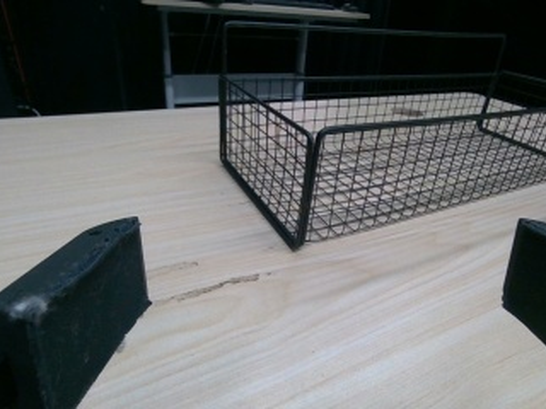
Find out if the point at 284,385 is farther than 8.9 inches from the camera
no

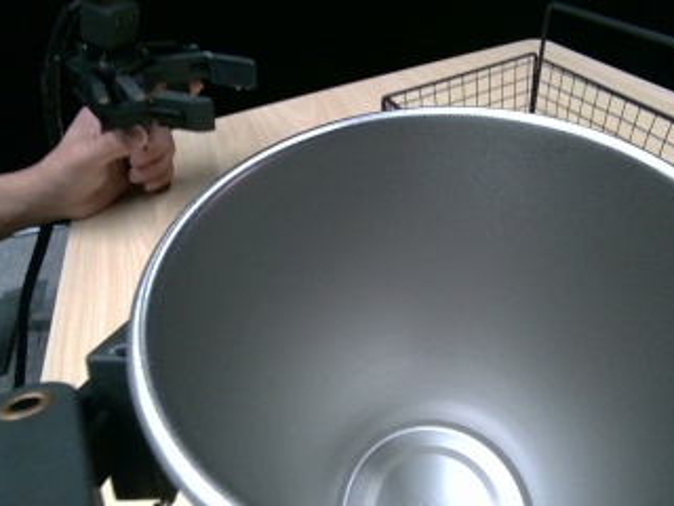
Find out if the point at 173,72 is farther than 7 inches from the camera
yes

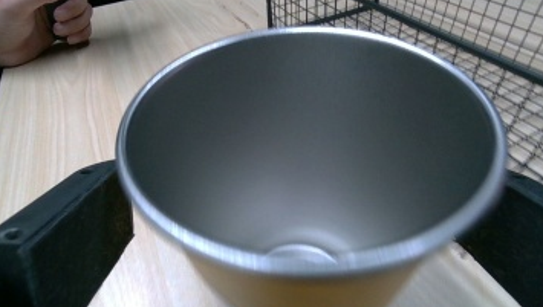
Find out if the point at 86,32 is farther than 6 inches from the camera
yes

